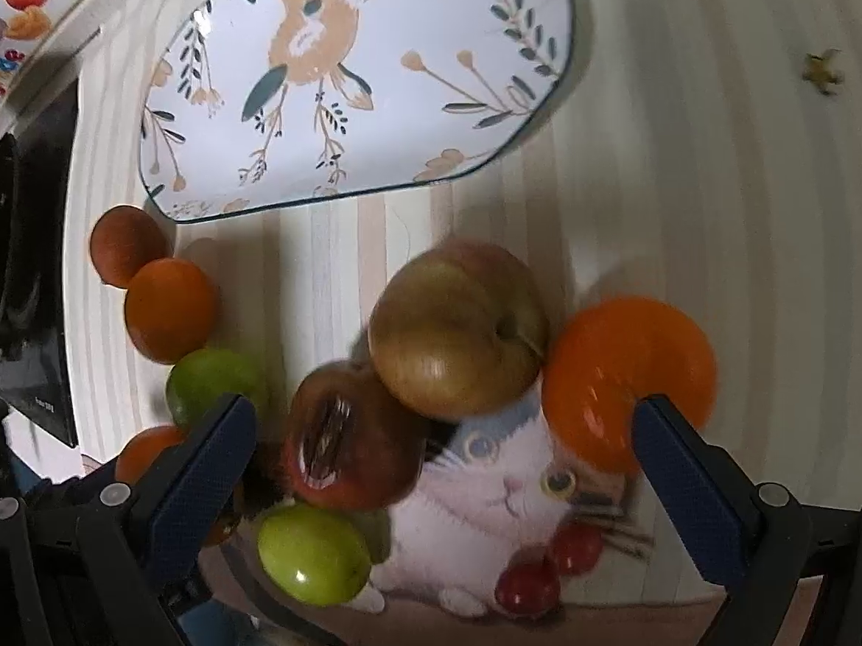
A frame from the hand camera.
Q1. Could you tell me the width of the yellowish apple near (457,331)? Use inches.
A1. 2.5in

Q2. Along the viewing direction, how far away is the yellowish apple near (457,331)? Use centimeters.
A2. 14.2cm

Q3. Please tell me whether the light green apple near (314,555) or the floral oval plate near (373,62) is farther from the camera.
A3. the floral oval plate

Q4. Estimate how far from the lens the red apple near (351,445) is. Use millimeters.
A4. 155mm

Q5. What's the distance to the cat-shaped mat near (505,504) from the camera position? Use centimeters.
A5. 19.1cm

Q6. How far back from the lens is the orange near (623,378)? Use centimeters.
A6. 13.3cm

